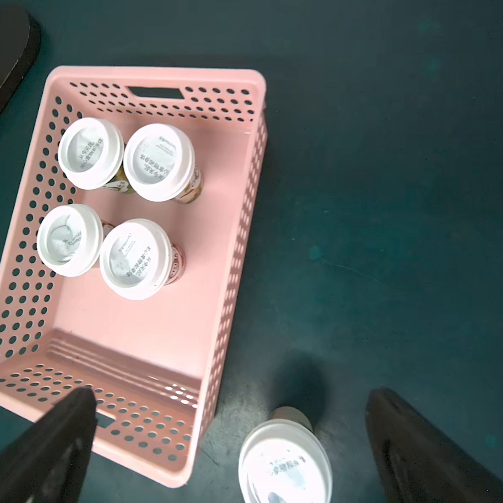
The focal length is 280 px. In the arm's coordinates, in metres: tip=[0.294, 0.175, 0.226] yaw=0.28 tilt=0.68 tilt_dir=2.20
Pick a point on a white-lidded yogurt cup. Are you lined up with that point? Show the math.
White-lidded yogurt cup: at (73, 231)
Where the gripper would land if lowered straight down: (278, 334)
Error right in the image ≈ -0.205 m
Error up in the image ≈ 0.097 m
Image right, in the arm's axes = (cos(yaw), sin(yaw)) = (cos(0.28), sin(0.28)) = (0.961, 0.276)
Image up, in the arm's axes = (-sin(yaw), cos(yaw)) = (-0.276, 0.961)
Move = error right · image right + error up · image up = -0.205 · (0.961, 0.276) + 0.097 · (-0.276, 0.961) = (-0.224, 0.037) m
New position = tip + move = (0.294, 0.175) + (-0.224, 0.037) = (0.070, 0.212) m
Distance to move = √((-0.224)² + 0.037²) = 0.227 m
Lined up (within 0.02 m)? 0.227 ≥ 0.02, so no
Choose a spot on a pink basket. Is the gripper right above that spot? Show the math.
Pink basket: at (67, 336)
Where the gripper would land if lowered straight down: (278, 334)
Error right in the image ≈ -0.270 m
Error up in the image ≈ -0.014 m
Image right, in the arm's axes = (cos(yaw), sin(yaw)) = (cos(0.28), sin(0.28)) = (0.961, 0.276)
Image up, in the arm's axes = (-sin(yaw), cos(yaw)) = (-0.276, 0.961)
Move = error right · image right + error up · image up = -0.270 · (0.961, 0.276) + (-0.014) · (-0.276, 0.961) = (-0.256, -0.088) m
New position = tip + move = (0.294, 0.175) + (-0.256, -0.088) = (0.038, 0.087) m
Distance to move = √((-0.256)² + (-0.088)²) = 0.271 m
Lined up (within 0.02 m)? 0.271 ≥ 0.02, so no
